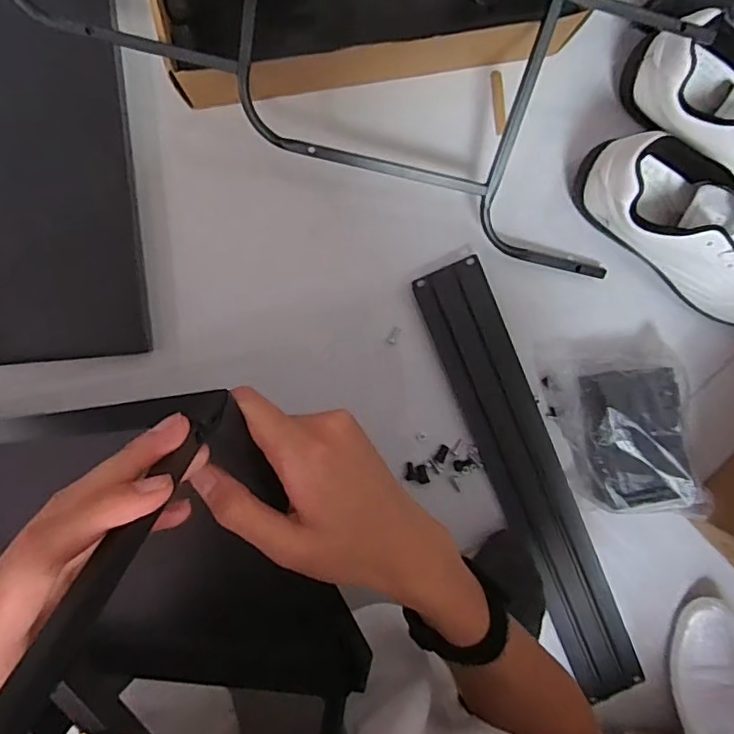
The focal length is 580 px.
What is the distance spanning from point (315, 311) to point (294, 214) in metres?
0.096

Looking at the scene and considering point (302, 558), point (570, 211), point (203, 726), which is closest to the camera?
point (302, 558)

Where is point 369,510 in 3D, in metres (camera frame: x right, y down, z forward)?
(0.001, 0.074, 0.300)

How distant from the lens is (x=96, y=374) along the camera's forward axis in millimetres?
582

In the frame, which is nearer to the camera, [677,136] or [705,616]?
[677,136]

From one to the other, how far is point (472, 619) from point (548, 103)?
0.449m

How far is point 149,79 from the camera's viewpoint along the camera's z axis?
541mm

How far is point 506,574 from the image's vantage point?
591 millimetres

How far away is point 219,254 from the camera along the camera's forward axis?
567 millimetres

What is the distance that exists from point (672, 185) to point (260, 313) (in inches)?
16.39

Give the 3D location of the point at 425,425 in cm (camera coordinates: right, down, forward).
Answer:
(5.9, 5.9, 58.7)

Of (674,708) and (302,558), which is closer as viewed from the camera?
(302,558)

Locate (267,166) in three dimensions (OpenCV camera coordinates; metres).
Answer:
(-0.095, -0.191, 0.553)

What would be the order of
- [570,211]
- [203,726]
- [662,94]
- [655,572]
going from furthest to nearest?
[655,572] → [570,211] → [662,94] → [203,726]

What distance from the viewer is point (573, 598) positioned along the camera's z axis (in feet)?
1.996

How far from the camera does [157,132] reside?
1.815 feet

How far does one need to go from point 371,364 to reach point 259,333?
0.116m

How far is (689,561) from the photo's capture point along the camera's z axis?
77.6 centimetres

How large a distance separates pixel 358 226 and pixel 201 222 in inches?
5.98

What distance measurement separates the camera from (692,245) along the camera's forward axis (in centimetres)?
50.7

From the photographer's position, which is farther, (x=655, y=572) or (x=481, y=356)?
(x=655, y=572)

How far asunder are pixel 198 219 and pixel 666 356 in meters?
0.470

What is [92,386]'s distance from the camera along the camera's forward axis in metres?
0.588
